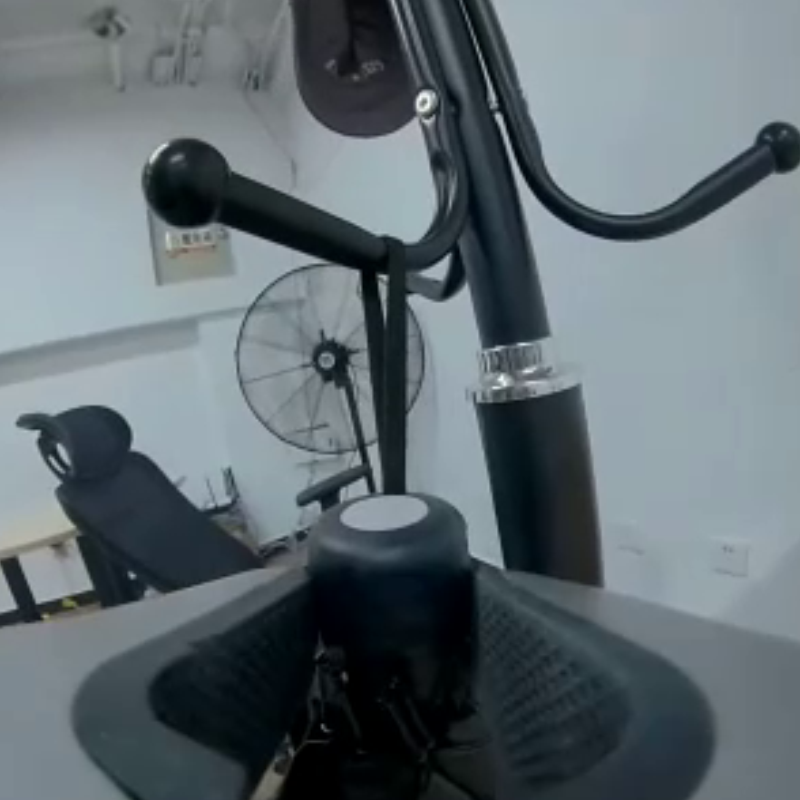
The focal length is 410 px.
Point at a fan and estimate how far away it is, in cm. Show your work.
Position in the image: (303, 360)
Edges: (296, 269), (311, 451)
Size in pixels = √((311 - 296)² + (451 - 269)²) = 183 px
Actual size ≈ 81.2 cm
Distance from the camera = focal length · actual size / size in pixels = 410 · 81.2 / 183 = 181.9 cm
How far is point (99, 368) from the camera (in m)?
2.054
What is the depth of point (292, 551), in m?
2.365
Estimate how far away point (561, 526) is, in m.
0.163
